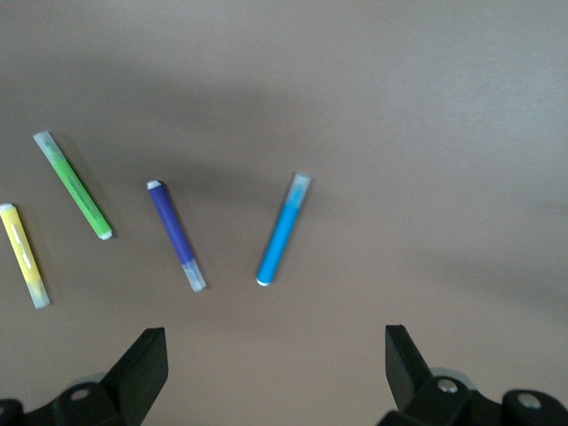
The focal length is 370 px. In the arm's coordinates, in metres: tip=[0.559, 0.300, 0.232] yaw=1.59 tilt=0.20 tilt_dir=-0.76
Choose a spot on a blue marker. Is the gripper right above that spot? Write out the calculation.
Blue marker: pixel (301, 180)
Spot straight below the gripper: (319, 197)
Error right in the image ≈ -0.018 m
Error up in the image ≈ 0.018 m
Image right, in the arm's axes = (cos(yaw), sin(yaw)) = (cos(1.59), sin(1.59)) = (-0.019, 1.000)
Image up, in the arm's axes = (-sin(yaw), cos(yaw)) = (-1.000, -0.019)
Move = error right × image right + error up × image up = -0.018 × (-0.019, 1.000) + 0.018 × (-1.000, -0.019) = (-0.018, -0.018) m
Goal = tip + move = (0.559, 0.300) + (-0.018, -0.018) = (0.541, 0.282) m
Length of the move = √((-0.018)² + (-0.018)²) = 0.025 m
Lined up (within 0.02 m)? 0.025 ≥ 0.02, so no
